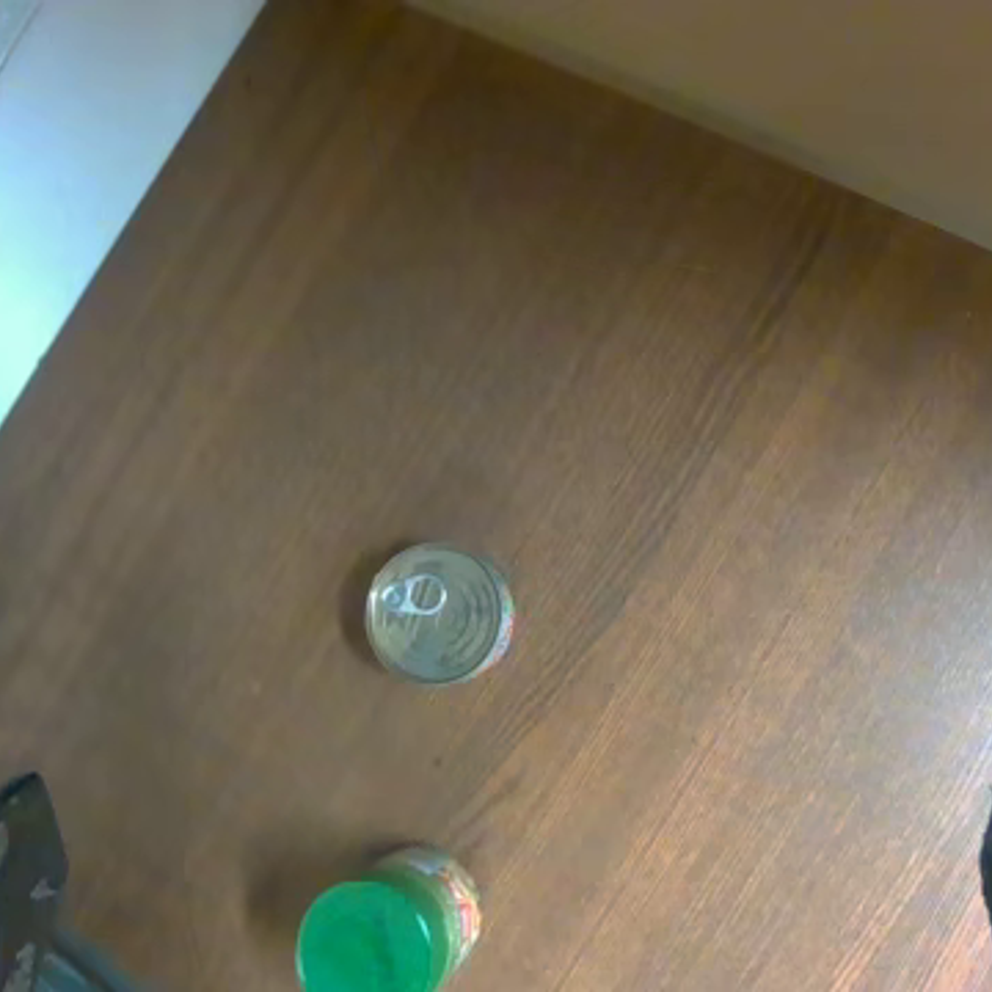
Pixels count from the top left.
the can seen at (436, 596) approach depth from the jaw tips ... 33.8 centimeters
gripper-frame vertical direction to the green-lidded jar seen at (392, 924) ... down
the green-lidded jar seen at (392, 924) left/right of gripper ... left
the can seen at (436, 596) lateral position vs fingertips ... left: 5.1 centimeters
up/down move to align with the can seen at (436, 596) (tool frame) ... down: 17.6 centimeters
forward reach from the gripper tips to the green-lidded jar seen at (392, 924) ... 21.0 centimeters
